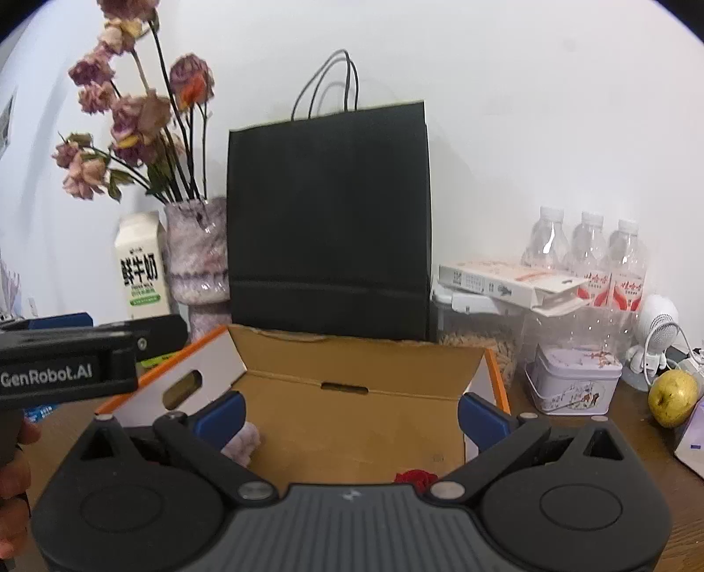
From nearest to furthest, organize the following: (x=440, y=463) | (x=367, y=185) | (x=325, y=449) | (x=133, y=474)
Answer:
(x=133, y=474)
(x=440, y=463)
(x=325, y=449)
(x=367, y=185)

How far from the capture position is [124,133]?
0.889ft

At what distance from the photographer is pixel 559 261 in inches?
14.12

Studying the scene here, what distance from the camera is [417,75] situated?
0.351 meters

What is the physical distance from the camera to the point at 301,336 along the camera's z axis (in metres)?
0.384

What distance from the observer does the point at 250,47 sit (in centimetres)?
38.7

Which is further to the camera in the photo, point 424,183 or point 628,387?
point 628,387

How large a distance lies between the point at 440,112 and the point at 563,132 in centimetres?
17.3

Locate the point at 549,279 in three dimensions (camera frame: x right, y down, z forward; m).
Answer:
(0.196, -0.038, 0.285)

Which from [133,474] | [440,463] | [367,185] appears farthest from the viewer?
[367,185]

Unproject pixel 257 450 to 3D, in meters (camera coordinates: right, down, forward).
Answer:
(-0.093, 0.129, 0.289)

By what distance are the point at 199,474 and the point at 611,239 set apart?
1.631ft

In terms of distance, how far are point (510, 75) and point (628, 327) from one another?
0.376 m

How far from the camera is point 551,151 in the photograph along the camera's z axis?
33.5 cm

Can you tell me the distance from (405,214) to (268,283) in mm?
184

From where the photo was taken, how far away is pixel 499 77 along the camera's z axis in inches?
12.54

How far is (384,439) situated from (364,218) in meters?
0.224

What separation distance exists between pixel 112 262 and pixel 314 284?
0.610m

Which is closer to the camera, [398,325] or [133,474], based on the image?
[133,474]

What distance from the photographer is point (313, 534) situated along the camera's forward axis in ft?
0.147

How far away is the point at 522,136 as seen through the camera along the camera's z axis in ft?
1.120

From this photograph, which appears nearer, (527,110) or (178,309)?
(527,110)

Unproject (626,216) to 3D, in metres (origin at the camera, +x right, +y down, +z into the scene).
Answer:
(0.385, -0.142, 0.324)
